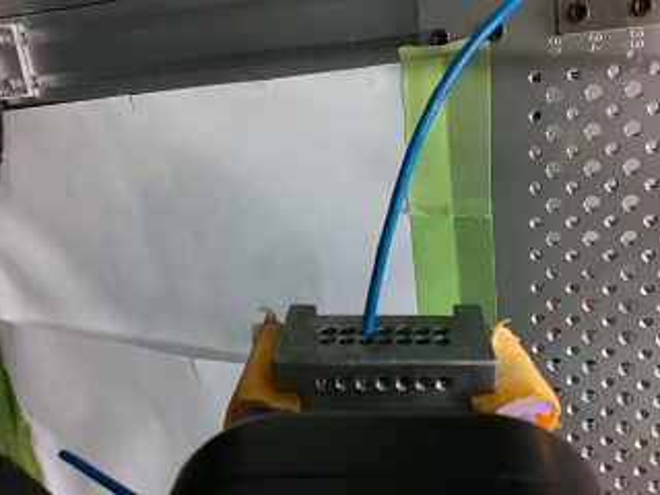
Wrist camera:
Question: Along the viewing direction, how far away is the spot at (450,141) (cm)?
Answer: 35.9 cm.

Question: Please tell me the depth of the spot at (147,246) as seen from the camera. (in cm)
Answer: 46.6 cm.

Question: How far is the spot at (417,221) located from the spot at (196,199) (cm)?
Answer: 15.6 cm.

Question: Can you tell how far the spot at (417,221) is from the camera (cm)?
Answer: 38.0 cm.

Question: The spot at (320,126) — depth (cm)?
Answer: 38.7 cm.

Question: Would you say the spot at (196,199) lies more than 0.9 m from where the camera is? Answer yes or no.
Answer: No.

